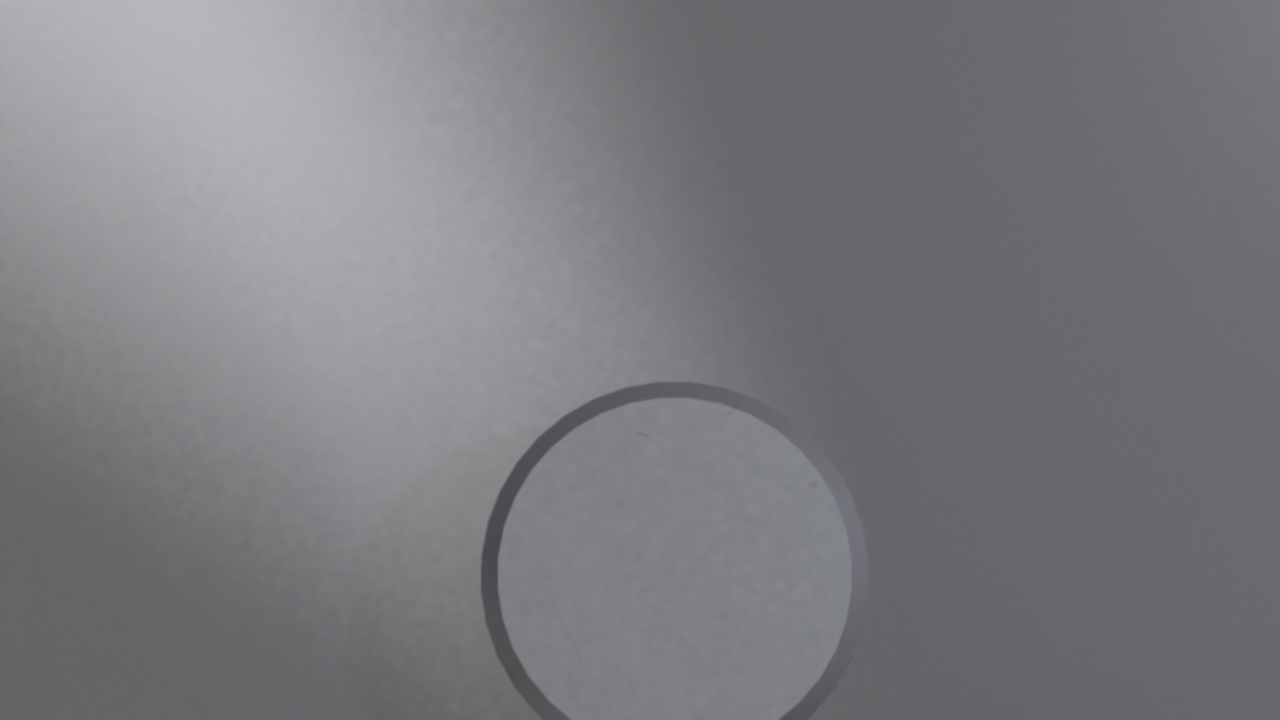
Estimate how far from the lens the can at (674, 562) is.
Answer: About 49.6 cm.
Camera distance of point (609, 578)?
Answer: About 49.6 cm.
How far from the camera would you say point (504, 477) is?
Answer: About 53.4 cm.
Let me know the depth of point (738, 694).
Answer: About 49.2 cm.
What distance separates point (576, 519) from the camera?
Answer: About 49.8 cm.
